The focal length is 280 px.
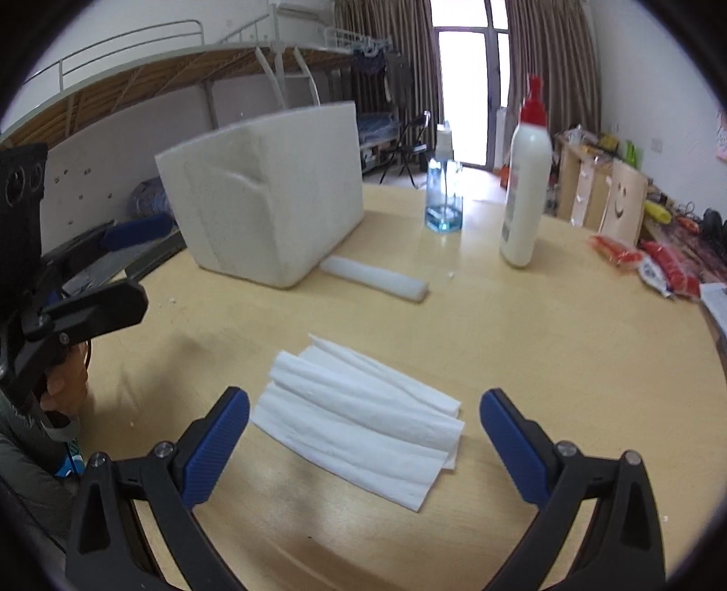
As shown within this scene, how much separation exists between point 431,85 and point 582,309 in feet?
11.823

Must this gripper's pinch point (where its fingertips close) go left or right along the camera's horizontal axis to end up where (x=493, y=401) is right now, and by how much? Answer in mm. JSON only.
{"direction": "right", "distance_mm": 49}

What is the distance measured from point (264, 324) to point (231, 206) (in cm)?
10.3

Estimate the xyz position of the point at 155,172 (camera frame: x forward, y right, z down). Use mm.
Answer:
(1612, -1729, -1130)

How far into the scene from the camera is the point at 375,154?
285.6 cm

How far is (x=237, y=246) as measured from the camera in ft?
0.766

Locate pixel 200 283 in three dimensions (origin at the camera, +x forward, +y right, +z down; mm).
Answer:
(276, -185, -29)

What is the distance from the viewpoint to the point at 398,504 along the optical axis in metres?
0.111

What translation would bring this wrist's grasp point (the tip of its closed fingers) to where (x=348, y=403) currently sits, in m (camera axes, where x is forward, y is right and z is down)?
(0.015, -0.010, 0.014)

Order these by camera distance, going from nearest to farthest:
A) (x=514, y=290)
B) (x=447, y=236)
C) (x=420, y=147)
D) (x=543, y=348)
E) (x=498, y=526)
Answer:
1. (x=498, y=526)
2. (x=543, y=348)
3. (x=514, y=290)
4. (x=447, y=236)
5. (x=420, y=147)

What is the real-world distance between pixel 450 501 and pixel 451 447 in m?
0.030

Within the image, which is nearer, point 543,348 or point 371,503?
point 371,503

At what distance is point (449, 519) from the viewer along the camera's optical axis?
10.1 cm

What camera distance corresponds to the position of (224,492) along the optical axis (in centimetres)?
11.6

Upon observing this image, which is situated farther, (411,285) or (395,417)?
(411,285)

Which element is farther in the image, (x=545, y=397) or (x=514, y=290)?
(x=514, y=290)

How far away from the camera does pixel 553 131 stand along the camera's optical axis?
81.33 inches

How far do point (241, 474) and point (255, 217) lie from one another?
18.6 centimetres

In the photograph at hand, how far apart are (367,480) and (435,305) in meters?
0.141

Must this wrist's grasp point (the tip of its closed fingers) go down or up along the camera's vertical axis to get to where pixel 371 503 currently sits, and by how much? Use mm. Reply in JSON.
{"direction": "down", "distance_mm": 58}

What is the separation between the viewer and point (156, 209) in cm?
129.8

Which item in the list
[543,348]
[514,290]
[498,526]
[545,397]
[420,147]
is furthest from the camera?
[420,147]

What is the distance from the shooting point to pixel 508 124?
2.360m

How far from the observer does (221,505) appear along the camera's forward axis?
0.360 feet

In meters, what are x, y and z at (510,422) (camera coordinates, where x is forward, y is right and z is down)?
(0.080, 0.050, 0.039)

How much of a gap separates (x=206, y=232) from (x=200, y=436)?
23.3 centimetres

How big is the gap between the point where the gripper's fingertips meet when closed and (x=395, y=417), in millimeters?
25
